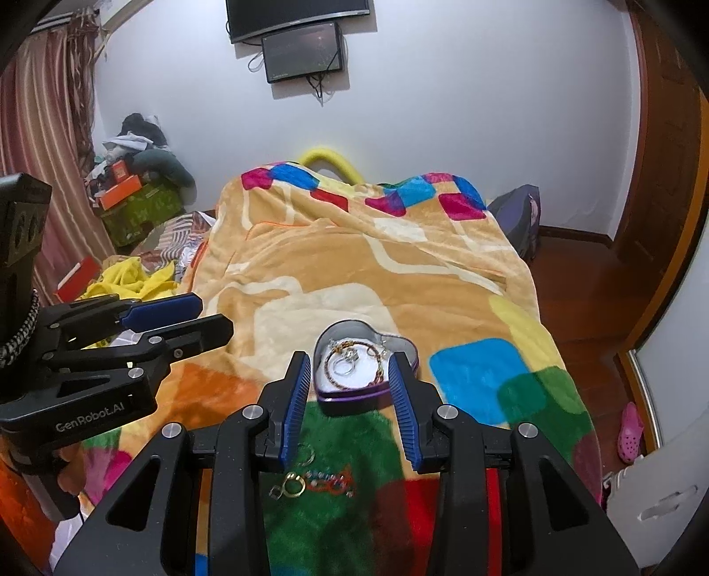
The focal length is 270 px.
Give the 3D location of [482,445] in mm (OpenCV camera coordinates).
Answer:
(38, 43, 61)

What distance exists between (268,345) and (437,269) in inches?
9.99

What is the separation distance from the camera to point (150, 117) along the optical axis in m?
1.196

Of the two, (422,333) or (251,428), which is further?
(422,333)

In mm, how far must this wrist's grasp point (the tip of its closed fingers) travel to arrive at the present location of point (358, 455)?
117

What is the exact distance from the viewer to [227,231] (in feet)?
2.089

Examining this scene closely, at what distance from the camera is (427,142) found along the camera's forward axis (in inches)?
48.74

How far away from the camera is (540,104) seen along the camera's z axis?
3.016ft

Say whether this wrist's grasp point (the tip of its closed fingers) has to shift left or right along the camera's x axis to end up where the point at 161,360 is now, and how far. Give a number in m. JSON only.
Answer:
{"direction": "left", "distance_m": 0.084}

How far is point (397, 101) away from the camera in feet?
3.659

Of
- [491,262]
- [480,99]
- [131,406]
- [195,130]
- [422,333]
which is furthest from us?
[195,130]

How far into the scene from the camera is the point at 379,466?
184mm

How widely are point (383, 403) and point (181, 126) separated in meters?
1.891

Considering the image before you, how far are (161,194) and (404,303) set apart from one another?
1775mm

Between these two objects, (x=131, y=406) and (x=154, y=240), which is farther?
(x=154, y=240)

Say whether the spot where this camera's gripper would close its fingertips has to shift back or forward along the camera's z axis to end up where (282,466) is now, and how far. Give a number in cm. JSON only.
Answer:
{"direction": "back", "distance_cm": 6.4}

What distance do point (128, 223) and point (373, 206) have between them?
59.43 inches

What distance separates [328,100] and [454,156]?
0.727 meters

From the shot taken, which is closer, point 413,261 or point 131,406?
point 131,406

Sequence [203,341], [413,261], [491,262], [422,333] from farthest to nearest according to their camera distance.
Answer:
1. [491,262]
2. [413,261]
3. [422,333]
4. [203,341]

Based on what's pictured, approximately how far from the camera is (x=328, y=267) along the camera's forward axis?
38.6 centimetres

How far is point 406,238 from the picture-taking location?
602 mm

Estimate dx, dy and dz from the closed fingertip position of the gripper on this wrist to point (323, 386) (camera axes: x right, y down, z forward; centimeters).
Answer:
(-2.0, 4.1, 9.1)

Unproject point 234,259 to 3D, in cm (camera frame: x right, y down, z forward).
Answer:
(-24.2, -7.2, 56.2)

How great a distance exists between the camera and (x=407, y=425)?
8.3cm

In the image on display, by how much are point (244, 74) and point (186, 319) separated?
1576 mm

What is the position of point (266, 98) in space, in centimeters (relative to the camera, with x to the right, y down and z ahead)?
(-42.4, -105.6, 116.6)
